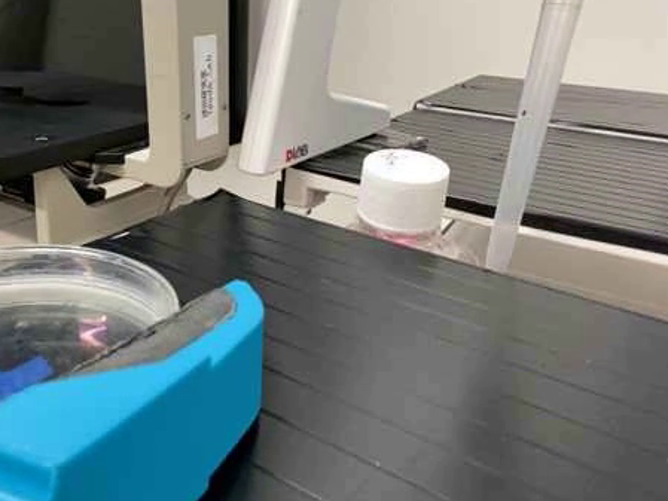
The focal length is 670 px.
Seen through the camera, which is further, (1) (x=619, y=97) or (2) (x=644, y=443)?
(1) (x=619, y=97)

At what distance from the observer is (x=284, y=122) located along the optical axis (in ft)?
1.135

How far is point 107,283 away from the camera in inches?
7.23

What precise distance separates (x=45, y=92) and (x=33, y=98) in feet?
0.072

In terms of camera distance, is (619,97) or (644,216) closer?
(644,216)

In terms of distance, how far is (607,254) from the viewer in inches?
12.44

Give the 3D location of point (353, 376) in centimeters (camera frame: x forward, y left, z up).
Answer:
(18.8, -0.5, -3.5)

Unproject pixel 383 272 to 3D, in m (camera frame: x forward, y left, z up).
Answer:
(0.254, -0.018, -0.008)

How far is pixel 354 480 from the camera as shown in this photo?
5.91 inches

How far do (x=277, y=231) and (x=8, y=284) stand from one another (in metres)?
0.128

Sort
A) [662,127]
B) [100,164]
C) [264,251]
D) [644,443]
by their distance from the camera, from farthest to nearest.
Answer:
[662,127]
[100,164]
[264,251]
[644,443]

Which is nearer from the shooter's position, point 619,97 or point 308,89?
point 308,89

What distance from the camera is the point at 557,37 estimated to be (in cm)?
26.6

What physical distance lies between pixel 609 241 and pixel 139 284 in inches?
9.15

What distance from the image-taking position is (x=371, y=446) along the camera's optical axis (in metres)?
0.161

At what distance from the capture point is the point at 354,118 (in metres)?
0.407

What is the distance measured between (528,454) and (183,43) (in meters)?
0.227

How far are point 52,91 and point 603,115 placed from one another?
0.447m

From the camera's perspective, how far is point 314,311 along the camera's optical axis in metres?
0.222

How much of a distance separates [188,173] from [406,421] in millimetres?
209

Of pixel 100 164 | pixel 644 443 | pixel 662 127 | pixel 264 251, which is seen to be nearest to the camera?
pixel 644 443

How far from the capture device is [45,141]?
1.089 feet

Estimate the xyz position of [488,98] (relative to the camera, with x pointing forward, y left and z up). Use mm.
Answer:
(636, -145, 143)
